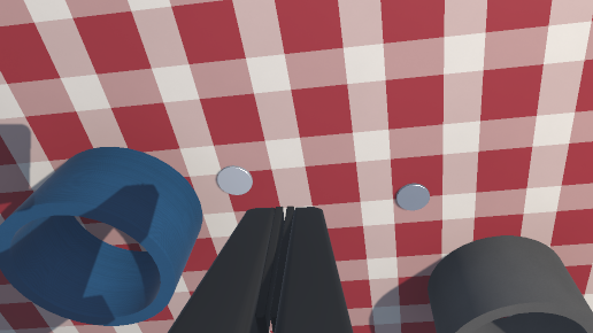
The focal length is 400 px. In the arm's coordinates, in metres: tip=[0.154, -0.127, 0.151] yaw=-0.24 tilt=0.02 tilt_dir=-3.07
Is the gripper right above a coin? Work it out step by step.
Coin: pixel (235, 180)
Going straight down, the gripper lands at: (314, 48)
Error right in the image ≈ -0.050 m
Error up in the image ≈ -0.080 m
Image right, in the arm's axes = (cos(yaw), sin(yaw)) = (cos(-0.24), sin(-0.24)) = (0.971, -0.238)
Image up, in the arm's axes = (-sin(yaw), cos(yaw)) = (0.238, 0.971)
Move = error right × image right + error up × image up = -0.050 × (0.971, -0.238) + (-0.080) × (0.238, 0.971) = (-0.068, -0.066) m
Target = tip + move = (0.154, -0.127) + (-0.068, -0.066) = (0.086, -0.193) m
Length of the move = √((-0.068)² + (-0.066)²) = 0.095 m
Lined up (within 0.02 m)? 0.095 ≥ 0.02, so no
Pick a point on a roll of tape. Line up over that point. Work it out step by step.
Roll of tape: pixel (93, 264)
Going straight down, the gripper lands at: (314, 48)
Error right in the image ≈ -0.143 m
Error up in the image ≈ -0.133 m
Image right, in the arm's axes = (cos(yaw), sin(yaw)) = (cos(-0.24), sin(-0.24)) = (0.971, -0.238)
Image up, in the arm's axes = (-sin(yaw), cos(yaw)) = (0.238, 0.971)
Move = error right × image right + error up × image up = -0.143 × (0.971, -0.238) + (-0.133) × (0.238, 0.971) = (-0.171, -0.095) m
Target = tip + move = (0.154, -0.127) + (-0.171, -0.095) = (-0.017, -0.222) m
Length of the move = √((-0.171)² + (-0.095)²) = 0.196 m
Already lined up (within 0.02 m)? 0.196 ≥ 0.02, so no
